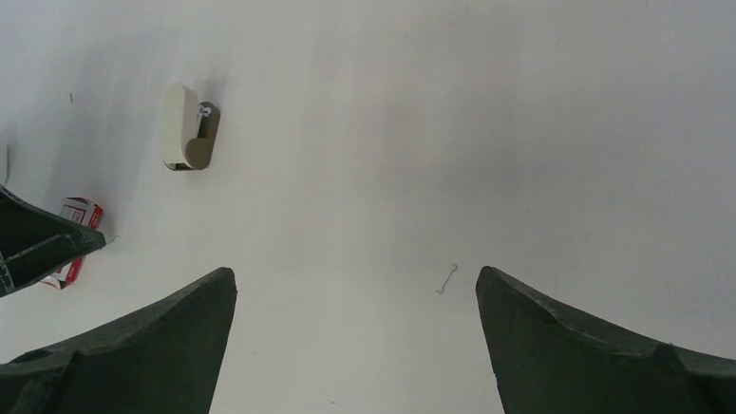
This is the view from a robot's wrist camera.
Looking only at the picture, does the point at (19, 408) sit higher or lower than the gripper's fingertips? lower
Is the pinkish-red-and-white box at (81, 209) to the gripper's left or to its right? left
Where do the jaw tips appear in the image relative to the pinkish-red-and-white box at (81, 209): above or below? below
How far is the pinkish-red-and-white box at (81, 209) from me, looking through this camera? 35.9 cm
